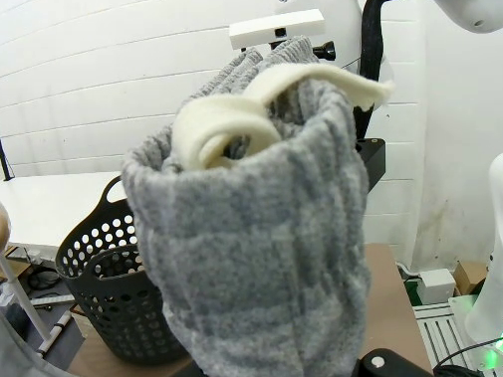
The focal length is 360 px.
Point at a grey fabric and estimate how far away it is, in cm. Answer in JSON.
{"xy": [251, 248], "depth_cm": 6.2}
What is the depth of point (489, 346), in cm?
58.5
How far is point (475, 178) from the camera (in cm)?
150.2
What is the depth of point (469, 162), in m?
1.479
